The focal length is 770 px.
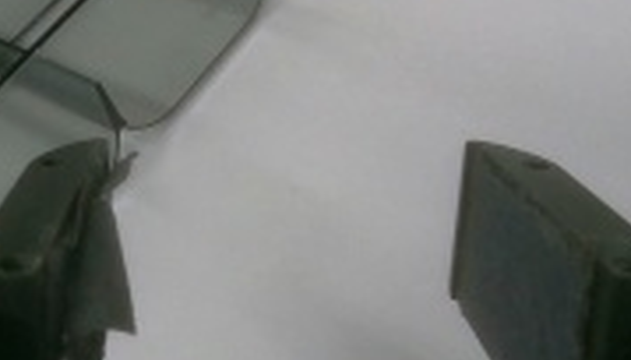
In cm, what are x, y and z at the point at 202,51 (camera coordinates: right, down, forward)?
(-2.8, -3.1, 18.3)

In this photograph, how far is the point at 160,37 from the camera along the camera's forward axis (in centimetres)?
16.8

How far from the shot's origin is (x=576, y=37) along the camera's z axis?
181 millimetres

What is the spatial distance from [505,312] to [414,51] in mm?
107

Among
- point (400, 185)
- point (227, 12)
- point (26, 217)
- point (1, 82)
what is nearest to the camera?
point (26, 217)

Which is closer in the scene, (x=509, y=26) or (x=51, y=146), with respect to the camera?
(x=51, y=146)

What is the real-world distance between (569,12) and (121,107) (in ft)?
0.35

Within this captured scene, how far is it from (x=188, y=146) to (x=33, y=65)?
0.05 meters

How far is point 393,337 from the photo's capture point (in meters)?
0.15

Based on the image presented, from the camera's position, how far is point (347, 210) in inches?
6.48

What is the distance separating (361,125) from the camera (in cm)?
17.6

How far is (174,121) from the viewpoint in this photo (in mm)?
184

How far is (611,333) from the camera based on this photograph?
0.07 meters

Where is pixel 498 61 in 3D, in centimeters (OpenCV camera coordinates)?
(4.1, -2.7, 18.0)

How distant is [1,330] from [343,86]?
125 millimetres

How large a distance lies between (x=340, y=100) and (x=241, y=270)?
0.05m

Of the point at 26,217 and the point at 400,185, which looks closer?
the point at 26,217

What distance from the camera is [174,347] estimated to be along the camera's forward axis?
152 millimetres

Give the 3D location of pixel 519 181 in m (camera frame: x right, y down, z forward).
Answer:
(0.022, 0.000, 0.086)

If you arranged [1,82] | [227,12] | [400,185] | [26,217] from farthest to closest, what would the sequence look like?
[227,12] > [400,185] > [1,82] > [26,217]

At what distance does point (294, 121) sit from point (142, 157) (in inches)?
1.46

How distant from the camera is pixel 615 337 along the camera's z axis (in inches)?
2.81

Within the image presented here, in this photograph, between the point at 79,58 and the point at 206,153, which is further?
the point at 206,153
